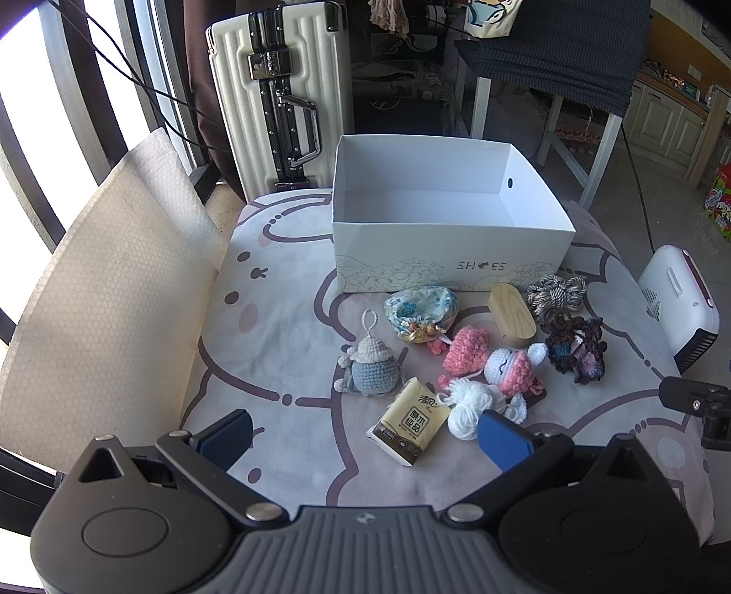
A person faces the camera. To push the grey-blue crochet doll toward the wooden oval block at (512,320), which way should they slide it, their right or left?
Answer: left
Sweeping sideways from the photo's centre, which direction gets you to the wooden oval block at (512,320) before you hit the edge, left or right?
Answer: right
